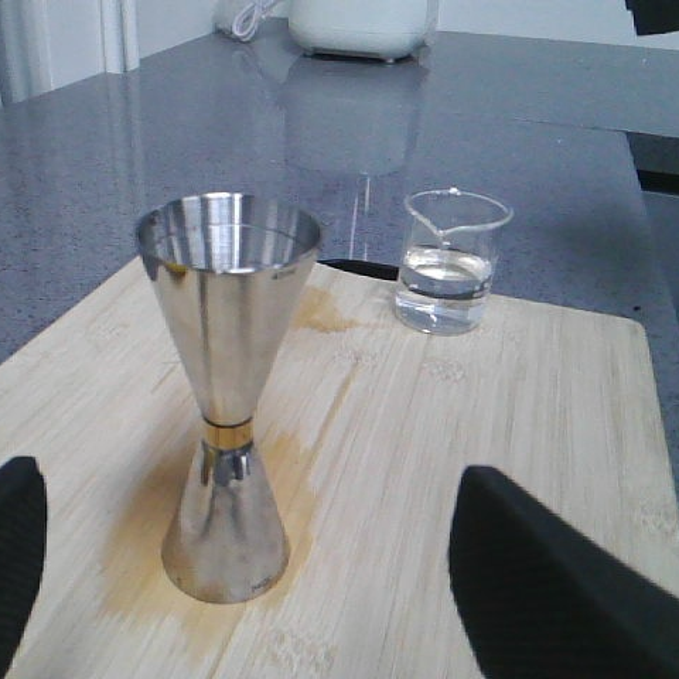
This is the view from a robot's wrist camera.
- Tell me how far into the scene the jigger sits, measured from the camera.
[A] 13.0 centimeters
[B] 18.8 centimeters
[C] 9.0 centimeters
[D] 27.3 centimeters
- [B] 18.8 centimeters
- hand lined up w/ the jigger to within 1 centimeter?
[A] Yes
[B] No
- [B] No
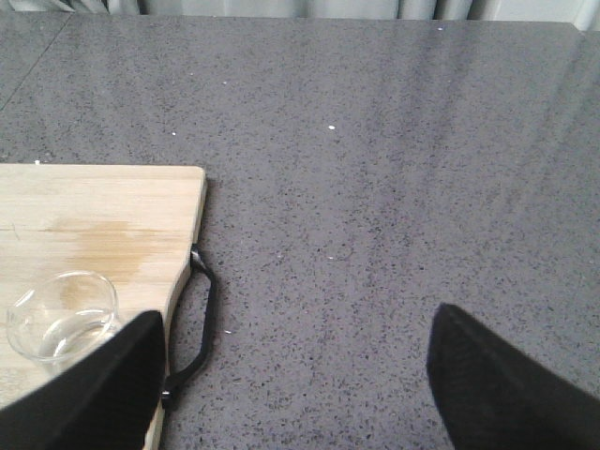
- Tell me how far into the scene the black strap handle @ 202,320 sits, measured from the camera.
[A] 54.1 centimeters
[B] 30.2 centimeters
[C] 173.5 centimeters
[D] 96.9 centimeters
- [B] 30.2 centimeters
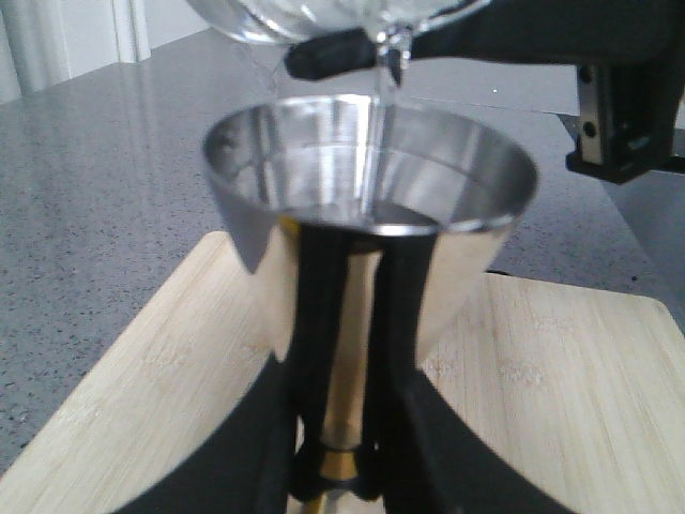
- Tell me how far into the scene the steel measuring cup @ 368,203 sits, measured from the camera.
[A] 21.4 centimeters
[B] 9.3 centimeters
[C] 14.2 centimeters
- [B] 9.3 centimeters
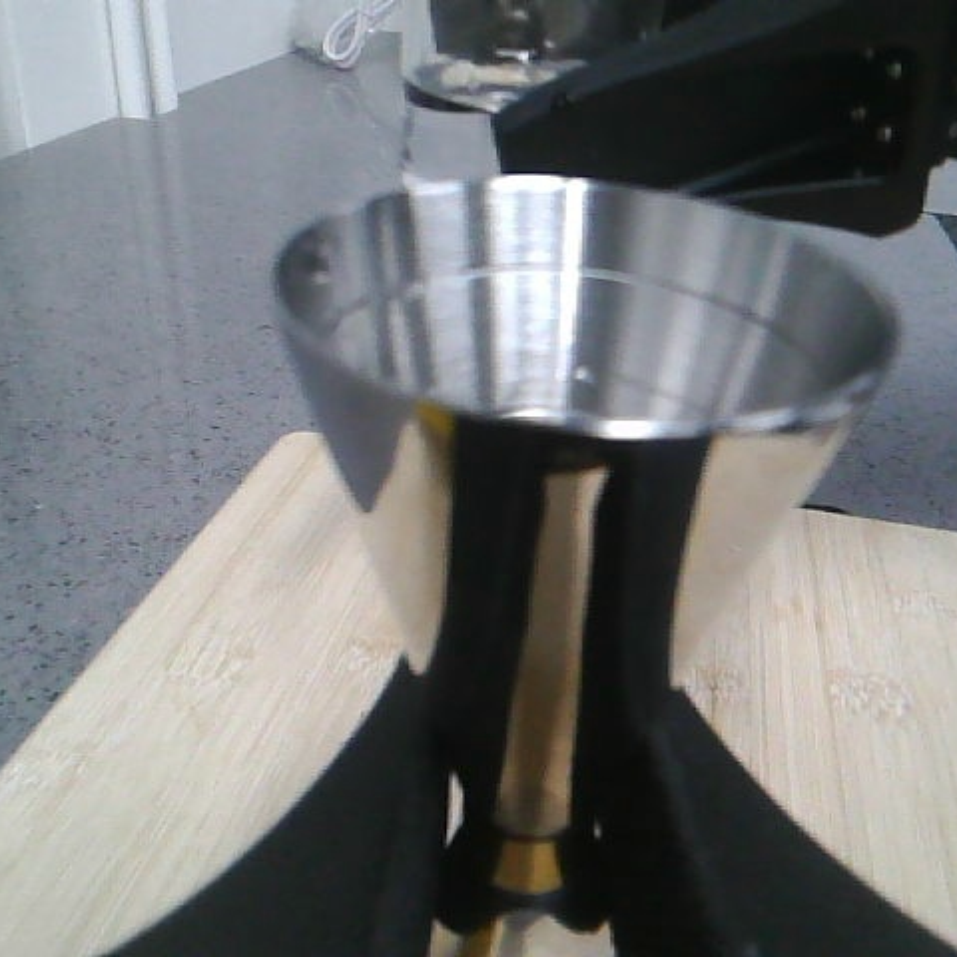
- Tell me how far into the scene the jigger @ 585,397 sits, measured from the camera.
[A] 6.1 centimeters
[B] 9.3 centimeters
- [B] 9.3 centimeters
